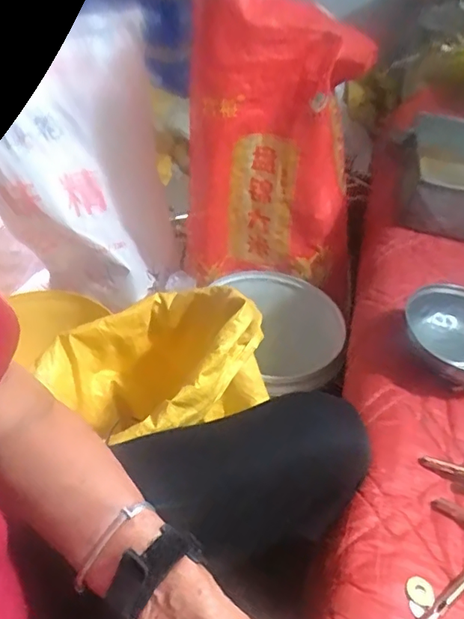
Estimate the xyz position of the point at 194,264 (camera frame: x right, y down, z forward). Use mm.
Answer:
(-74, -89, 1060)

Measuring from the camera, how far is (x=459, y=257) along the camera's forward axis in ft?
2.675

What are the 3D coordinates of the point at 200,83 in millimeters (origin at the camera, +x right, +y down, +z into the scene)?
(-51, -367, 874)

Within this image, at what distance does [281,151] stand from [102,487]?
69.0cm

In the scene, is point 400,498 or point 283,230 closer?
point 400,498

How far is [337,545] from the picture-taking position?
44.5cm

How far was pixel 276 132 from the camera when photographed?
2.937 ft

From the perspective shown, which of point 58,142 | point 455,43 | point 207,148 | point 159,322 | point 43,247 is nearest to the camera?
point 159,322

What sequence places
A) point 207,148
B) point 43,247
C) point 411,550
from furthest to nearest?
1. point 43,247
2. point 207,148
3. point 411,550

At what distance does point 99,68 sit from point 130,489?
869 mm

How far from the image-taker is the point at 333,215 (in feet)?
3.319

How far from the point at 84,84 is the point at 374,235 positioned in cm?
60.2

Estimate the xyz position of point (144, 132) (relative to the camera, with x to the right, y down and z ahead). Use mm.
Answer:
(-183, -372, 1129)

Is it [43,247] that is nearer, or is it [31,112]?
[31,112]

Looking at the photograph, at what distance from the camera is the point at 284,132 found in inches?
35.14

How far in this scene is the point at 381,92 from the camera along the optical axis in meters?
2.143

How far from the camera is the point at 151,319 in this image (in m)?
0.766

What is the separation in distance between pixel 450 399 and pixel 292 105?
1.798 feet

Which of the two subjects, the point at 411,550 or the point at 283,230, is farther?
the point at 283,230

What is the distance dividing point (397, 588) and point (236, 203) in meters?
0.729

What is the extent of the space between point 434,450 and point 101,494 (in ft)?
1.077

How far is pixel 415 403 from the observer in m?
0.558

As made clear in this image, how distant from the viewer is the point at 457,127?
3.805 ft
